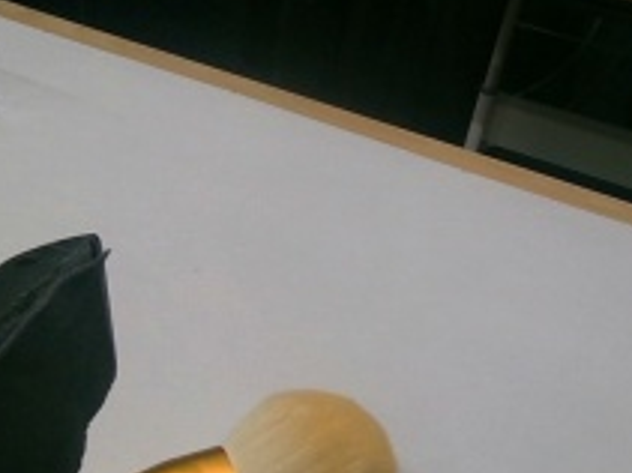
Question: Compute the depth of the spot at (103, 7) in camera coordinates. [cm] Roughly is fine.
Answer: 165 centimetres

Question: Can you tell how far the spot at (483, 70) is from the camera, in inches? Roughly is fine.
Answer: 69 inches

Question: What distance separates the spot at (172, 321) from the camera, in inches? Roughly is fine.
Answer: 11 inches

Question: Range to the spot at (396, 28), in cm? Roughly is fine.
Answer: 181 centimetres

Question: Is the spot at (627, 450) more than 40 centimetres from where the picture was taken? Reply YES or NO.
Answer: NO

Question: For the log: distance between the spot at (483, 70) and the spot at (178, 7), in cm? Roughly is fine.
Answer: 83 centimetres

